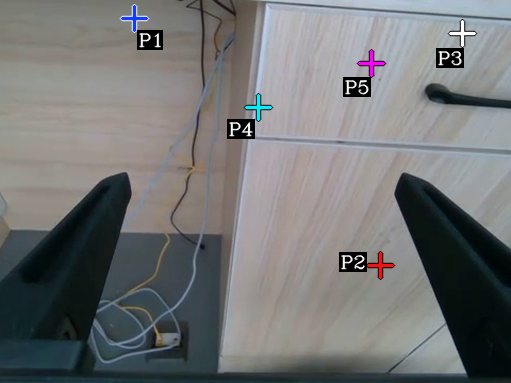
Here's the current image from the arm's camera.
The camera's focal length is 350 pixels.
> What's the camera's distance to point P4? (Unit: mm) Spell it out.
Three hundred forty-five millimetres
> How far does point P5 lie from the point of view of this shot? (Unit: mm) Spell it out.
Three hundred nineteen millimetres
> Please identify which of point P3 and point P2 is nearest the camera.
Point P3
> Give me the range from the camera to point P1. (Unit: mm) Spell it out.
Seven hundred thirty-four millimetres
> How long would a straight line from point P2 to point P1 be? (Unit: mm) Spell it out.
Six hundred sixty-three millimetres
